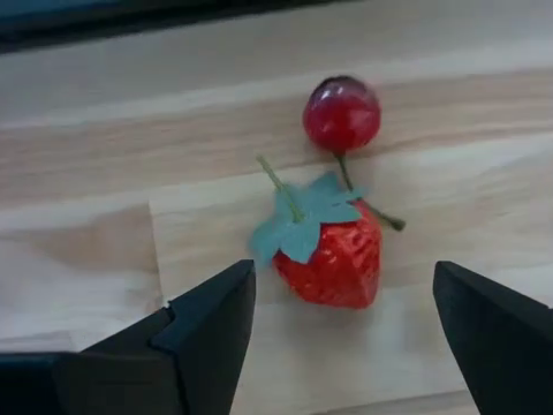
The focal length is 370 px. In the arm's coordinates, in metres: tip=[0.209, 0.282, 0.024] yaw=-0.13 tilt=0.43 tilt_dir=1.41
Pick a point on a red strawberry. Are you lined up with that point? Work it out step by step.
Red strawberry: at (332, 259)
Going straight down, the gripper lands at: (346, 276)
Offset right in the picture ≈ -0.005 m
Offset up in the picture ≈ 0.005 m
Picture right, in the arm's axes = (cos(yaw), sin(yaw)) = (cos(-0.13), sin(-0.13)) = (0.992, -0.130)
Picture up, in the arm's axes = (-sin(yaw), cos(yaw)) = (0.130, 0.992)
Move = offset right × picture right + offset up × picture up = -0.005 × (0.992, -0.130) + 0.005 × (0.130, 0.992) = (-0.004, 0.006) m
Goal = tip + move = (0.209, 0.282) + (-0.004, 0.006) = (0.205, 0.288) m
Distance to move = √((-0.004)² + 0.006²) = 0.007 m
Lined up (within 0.02 m)? 0.007 < 0.02, so yes
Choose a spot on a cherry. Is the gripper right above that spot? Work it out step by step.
Cherry: at (341, 113)
Going straight down, the gripper lands at: (346, 276)
Offset right in the picture ≈ -0.001 m
Offset up in the picture ≈ 0.047 m
Picture right, in the arm's axes = (cos(yaw), sin(yaw)) = (cos(-0.13), sin(-0.13)) = (0.992, -0.130)
Picture up, in the arm's axes = (-sin(yaw), cos(yaw)) = (0.130, 0.992)
Move = offset right × picture right + offset up × picture up = -0.001 × (0.992, -0.130) + 0.047 × (0.130, 0.992) = (0.005, 0.047) m
Goal = tip + move = (0.209, 0.282) + (0.005, 0.047) = (0.214, 0.329) m
Distance to move = √(0.005² + 0.047²) = 0.047 m
Lined up (within 0.02 m)? 0.047 ≥ 0.02, so no
